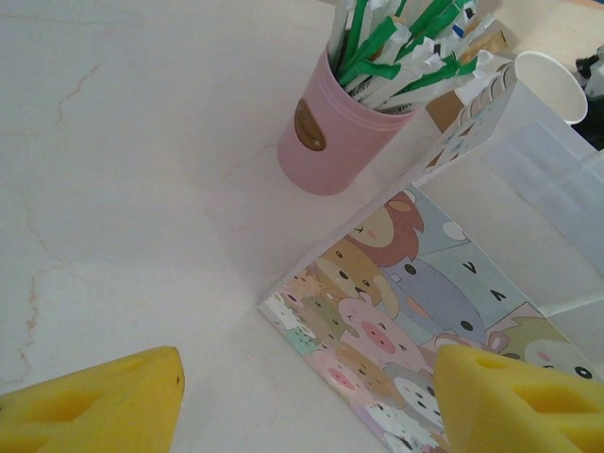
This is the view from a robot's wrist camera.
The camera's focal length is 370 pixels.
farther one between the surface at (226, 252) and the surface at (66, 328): The surface at (226, 252)
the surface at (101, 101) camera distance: 40.3 centimeters
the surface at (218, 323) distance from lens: 35.7 centimeters
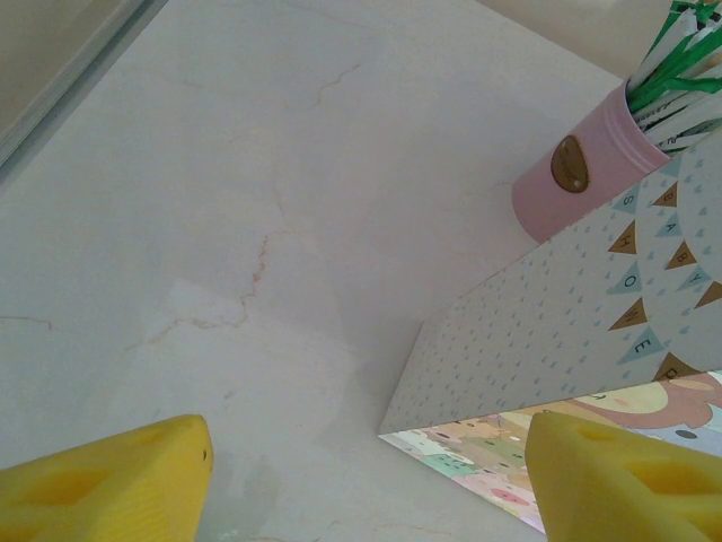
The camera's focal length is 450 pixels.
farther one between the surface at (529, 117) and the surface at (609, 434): The surface at (529, 117)
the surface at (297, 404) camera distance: 33.9 centimeters
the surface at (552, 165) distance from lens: 43.1 centimeters
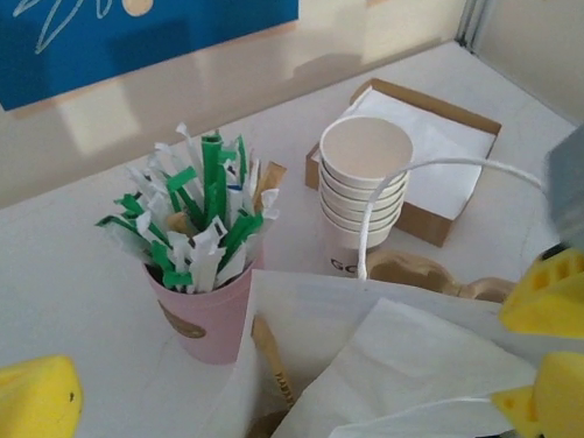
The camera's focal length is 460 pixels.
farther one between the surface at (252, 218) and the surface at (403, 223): The surface at (403, 223)
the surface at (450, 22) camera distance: 87.9 centimeters
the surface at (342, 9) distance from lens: 71.6 centimeters
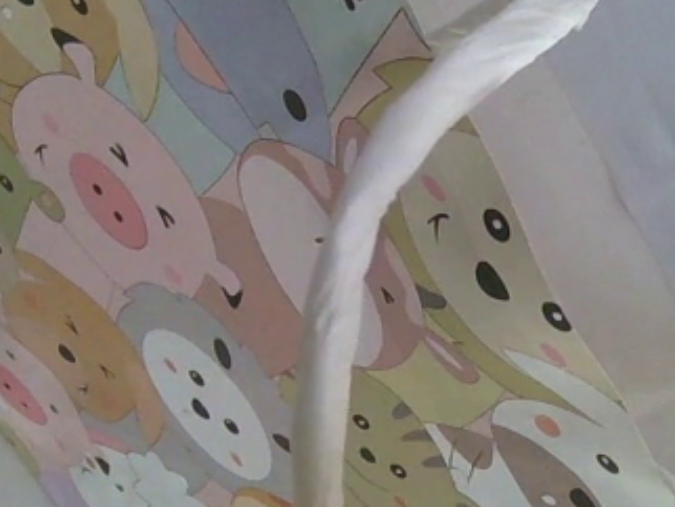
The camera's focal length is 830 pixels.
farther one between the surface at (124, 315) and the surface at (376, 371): The surface at (124, 315)
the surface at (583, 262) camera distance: 24.0 centimeters
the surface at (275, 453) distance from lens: 20.6 centimeters
